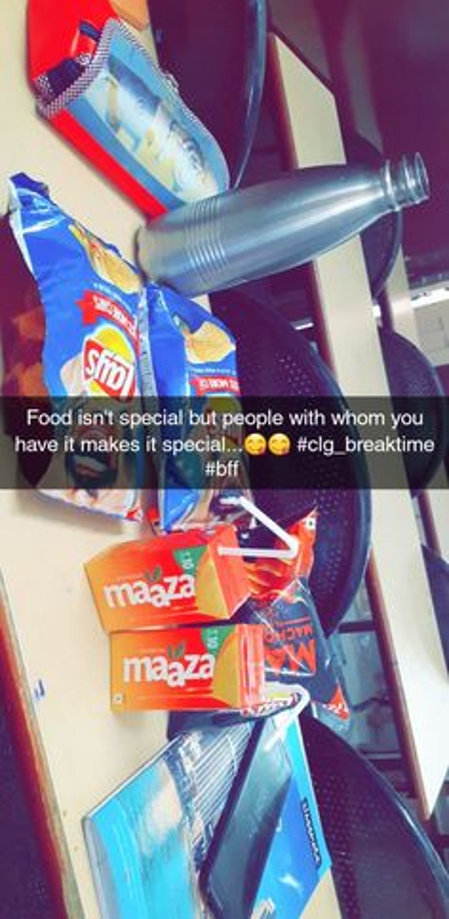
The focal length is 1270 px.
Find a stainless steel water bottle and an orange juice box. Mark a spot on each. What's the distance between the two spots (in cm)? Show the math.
Stainless steel water bottle: at (274, 223), depth: about 102.2 cm
Orange juice box: at (168, 581), depth: about 90.4 cm
Gap across the image: about 28.8 cm
Depth gap = 102.2 - 90.4 = 11.8 cm
Total distance = sqrt(gap across the image^2 + depth gap^2) = sqrt(28.8^2 + 11.8^2) = 31.1 cm
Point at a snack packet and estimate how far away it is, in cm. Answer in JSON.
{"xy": [196, 408], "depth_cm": 100.6}
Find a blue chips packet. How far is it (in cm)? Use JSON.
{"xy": [78, 347], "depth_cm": 87.6}
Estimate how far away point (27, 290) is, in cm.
88.7
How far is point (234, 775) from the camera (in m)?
1.011
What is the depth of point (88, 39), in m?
0.952
